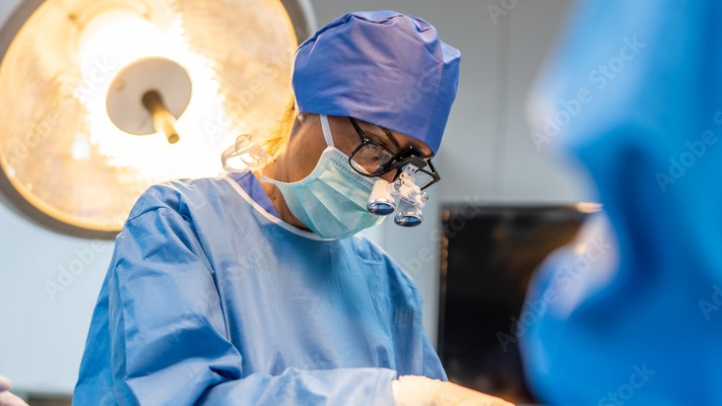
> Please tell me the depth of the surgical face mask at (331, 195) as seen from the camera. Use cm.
175.5
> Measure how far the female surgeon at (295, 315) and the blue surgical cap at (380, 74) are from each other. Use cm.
37.8
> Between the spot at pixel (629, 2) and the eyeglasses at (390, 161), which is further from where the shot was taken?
eyeglasses at (390, 161)
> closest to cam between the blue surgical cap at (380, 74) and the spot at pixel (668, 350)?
spot at pixel (668, 350)
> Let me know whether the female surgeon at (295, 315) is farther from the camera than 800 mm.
Yes.
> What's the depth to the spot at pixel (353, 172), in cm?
173.3
